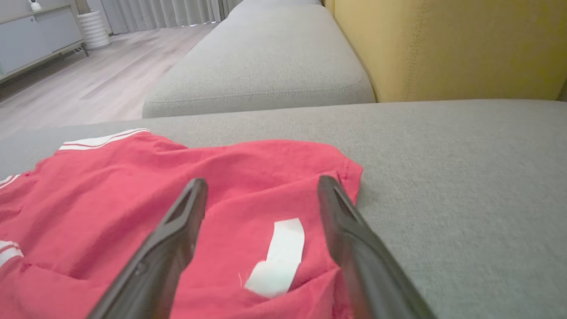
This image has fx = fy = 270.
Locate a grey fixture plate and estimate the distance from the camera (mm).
not in frame
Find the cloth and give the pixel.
x=124, y=192
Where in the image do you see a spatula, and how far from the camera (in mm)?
no spatula visible
